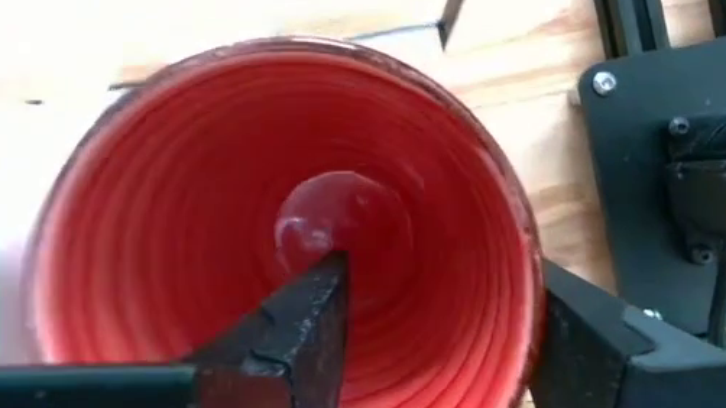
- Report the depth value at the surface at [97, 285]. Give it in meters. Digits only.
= 0.097
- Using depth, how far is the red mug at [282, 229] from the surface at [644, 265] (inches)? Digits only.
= 6.3
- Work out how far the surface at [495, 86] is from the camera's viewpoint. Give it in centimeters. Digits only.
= 22.2
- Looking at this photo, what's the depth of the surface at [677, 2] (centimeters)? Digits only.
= 20.8
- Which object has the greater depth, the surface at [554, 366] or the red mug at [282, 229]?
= red mug at [282, 229]
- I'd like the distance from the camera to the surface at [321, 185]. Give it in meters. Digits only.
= 0.139
